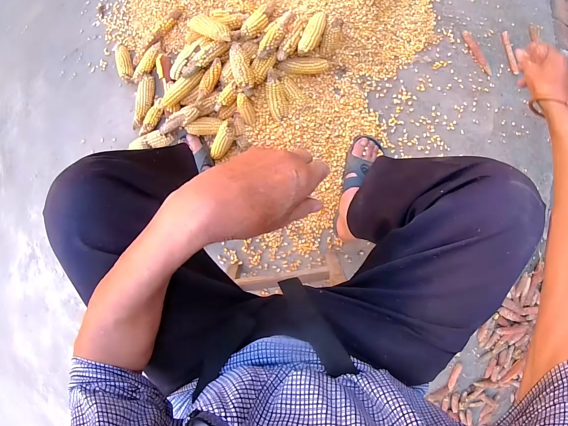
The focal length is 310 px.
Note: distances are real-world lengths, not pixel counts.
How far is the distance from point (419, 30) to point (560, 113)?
0.519 m

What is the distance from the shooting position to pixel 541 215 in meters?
0.241

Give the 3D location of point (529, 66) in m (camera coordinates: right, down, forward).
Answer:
(0.291, -0.193, 0.260)

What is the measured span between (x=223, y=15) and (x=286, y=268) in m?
0.629

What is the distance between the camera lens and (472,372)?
33.63 inches

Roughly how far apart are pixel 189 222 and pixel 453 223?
26.0 centimetres

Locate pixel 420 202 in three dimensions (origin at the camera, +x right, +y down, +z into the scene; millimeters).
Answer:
(169, -15, 358)

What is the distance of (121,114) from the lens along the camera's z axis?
68.5cm

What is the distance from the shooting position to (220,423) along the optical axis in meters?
0.195

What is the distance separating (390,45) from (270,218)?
61.7 centimetres

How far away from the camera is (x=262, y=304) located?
1.338 feet

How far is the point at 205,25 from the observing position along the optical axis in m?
0.542

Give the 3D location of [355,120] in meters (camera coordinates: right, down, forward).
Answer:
(0.157, -0.216, 0.677)

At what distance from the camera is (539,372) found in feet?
0.650

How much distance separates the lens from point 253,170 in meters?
0.245

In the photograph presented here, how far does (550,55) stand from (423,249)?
1.008 ft

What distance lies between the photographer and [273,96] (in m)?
0.630

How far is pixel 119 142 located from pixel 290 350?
656mm
